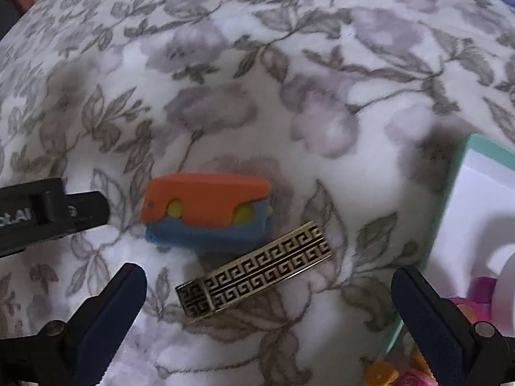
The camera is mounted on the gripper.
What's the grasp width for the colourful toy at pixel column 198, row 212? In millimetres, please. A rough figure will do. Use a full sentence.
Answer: The width across the colourful toy at pixel column 198, row 212 works out to 41 mm.
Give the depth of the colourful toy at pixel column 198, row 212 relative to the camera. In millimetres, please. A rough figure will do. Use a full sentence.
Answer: Seen from the camera, the colourful toy at pixel column 198, row 212 lies at a depth of 148 mm.
